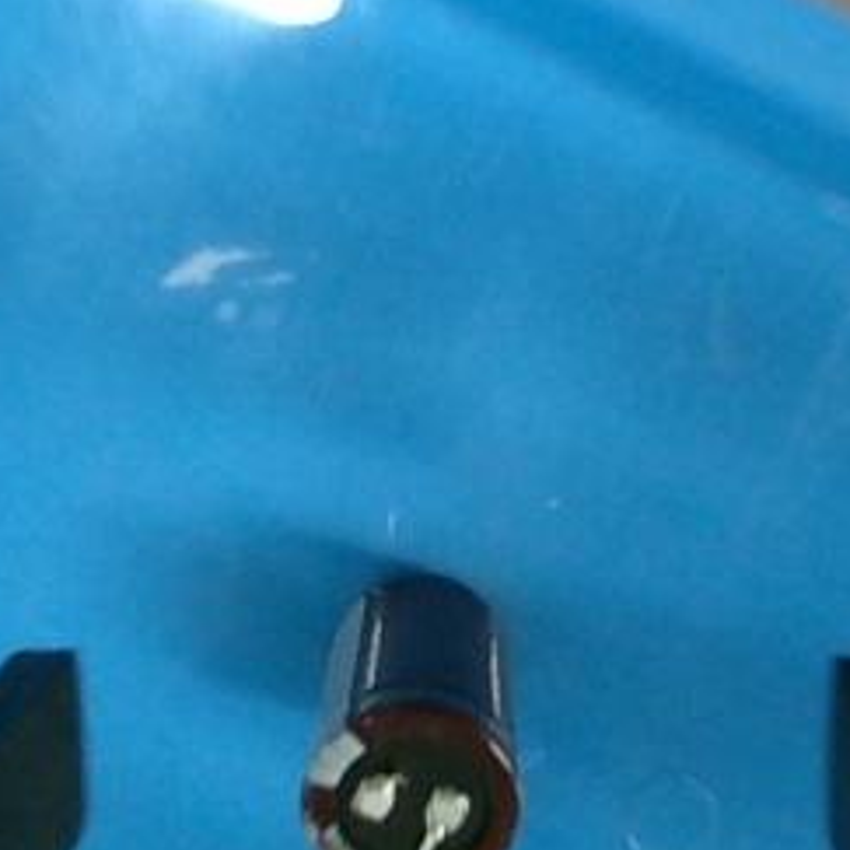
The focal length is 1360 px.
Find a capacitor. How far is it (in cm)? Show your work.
Position in the image: (414, 788)
Opposite edges: (318, 749), (509, 730)
Apparent size = √((509 − 318)² + (749 − 730)²) = 192 px
True size ≈ 2.6 cm
Distance = focal length × true size / apparent size = 1360 × 2.6 / 192 = 18.4 cm
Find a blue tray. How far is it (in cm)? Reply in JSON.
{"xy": [152, 194], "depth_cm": 21.6}
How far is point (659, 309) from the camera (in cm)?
22.4
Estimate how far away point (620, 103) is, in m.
0.218
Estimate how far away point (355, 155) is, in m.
0.217
